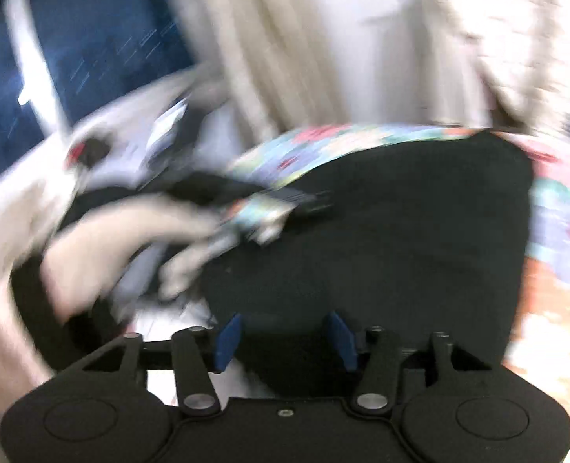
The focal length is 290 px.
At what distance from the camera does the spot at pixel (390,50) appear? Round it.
102 centimeters
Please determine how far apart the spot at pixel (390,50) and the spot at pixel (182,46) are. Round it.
94 centimeters
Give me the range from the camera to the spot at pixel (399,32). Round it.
94 centimeters
